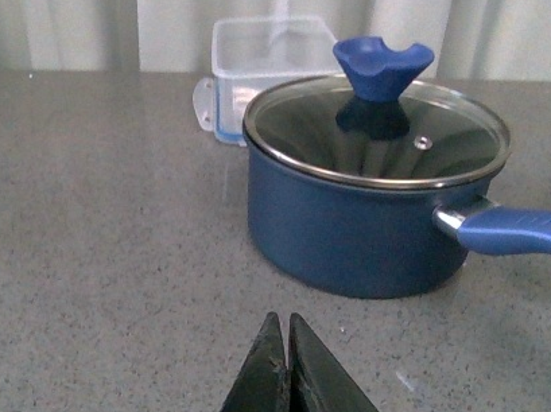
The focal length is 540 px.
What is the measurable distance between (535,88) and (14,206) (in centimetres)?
63.0

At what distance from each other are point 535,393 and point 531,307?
0.071 m

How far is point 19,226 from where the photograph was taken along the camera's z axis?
396 mm

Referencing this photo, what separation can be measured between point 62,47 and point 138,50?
0.328 ft

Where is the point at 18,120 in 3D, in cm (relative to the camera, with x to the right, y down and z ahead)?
(-28.1, -9.4, 56.2)

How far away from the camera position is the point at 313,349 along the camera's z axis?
8.9 cm

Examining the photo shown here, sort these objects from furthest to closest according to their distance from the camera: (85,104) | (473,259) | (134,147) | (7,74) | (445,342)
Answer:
(7,74) → (85,104) → (134,147) → (473,259) → (445,342)

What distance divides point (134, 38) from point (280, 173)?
1.573 feet

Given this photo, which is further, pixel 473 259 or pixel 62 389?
pixel 473 259

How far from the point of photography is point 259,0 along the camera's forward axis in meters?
0.682

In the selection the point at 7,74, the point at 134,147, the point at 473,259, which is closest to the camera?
the point at 473,259

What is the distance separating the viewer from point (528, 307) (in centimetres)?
35.4

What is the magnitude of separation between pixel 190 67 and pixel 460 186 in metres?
0.498

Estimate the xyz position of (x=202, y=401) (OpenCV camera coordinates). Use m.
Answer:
(-0.038, 0.102, 0.275)

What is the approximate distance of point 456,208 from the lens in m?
0.312

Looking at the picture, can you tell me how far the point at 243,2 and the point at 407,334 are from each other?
0.507 meters

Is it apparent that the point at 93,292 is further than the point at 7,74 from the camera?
No

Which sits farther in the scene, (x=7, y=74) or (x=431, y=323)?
(x=7, y=74)

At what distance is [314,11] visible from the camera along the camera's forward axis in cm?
68.1

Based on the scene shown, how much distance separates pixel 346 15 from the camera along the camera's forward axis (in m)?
0.698

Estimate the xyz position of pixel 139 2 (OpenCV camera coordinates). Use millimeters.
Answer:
(-173, -259, 665)

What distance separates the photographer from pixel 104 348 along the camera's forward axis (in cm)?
30.1

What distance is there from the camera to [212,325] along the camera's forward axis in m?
0.323
